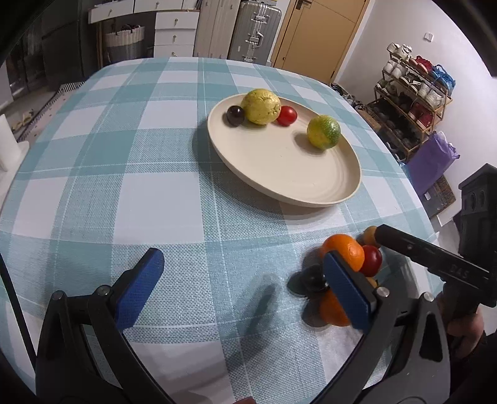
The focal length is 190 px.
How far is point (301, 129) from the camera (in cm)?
27.0
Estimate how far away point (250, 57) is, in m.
1.336
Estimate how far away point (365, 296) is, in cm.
6.0
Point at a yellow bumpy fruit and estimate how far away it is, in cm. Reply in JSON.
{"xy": [261, 106], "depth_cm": 21.5}
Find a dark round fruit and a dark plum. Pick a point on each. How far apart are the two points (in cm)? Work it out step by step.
Dark round fruit: pixel (314, 278), depth: about 12.7 cm
Dark plum: pixel (235, 116), depth: about 22.1 cm
Gap across the image: about 17.1 cm
Depth gap = 22.1 - 12.7 = 9.4 cm
Straight-line distance = sqrt(gap across the image^2 + depth gap^2) = sqrt(17.1^2 + 9.4^2) = 19.5 cm
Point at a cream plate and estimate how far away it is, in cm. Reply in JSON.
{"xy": [280, 168], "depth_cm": 21.0}
